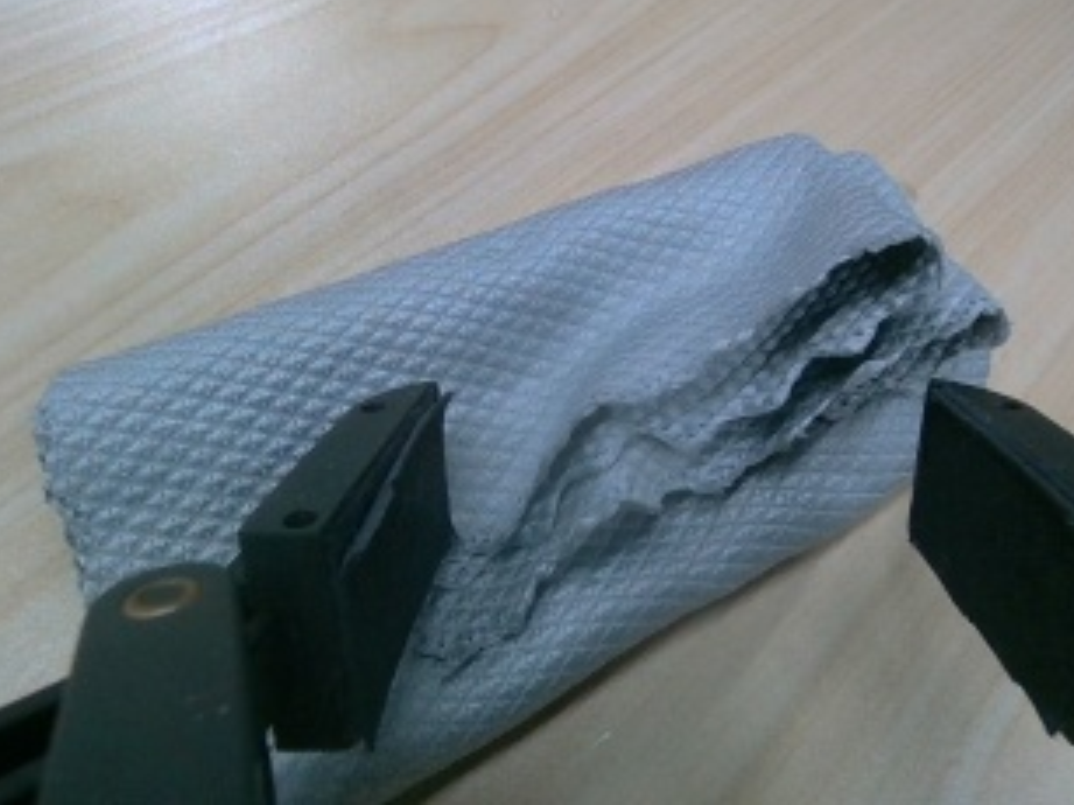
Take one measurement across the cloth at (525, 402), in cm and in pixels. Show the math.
Actual size ≈ 6.5 cm
Edge pixels: (472, 239), (610, 658)
Size in pixels = √((610 - 472)² + (658 - 239)²) = 441 px
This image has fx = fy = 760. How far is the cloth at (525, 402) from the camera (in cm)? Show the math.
Depth = focal length · actual size / size in pixels = 760 · 6.5 / 441 = 11.2 cm
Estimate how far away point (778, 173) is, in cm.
12.9
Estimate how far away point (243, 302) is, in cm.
12.5
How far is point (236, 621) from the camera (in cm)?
6.1
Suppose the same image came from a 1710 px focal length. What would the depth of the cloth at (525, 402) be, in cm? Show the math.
Depth = focal length · actual size / size in pixels = 1710 · 6.5 / 441 = 25.2 cm
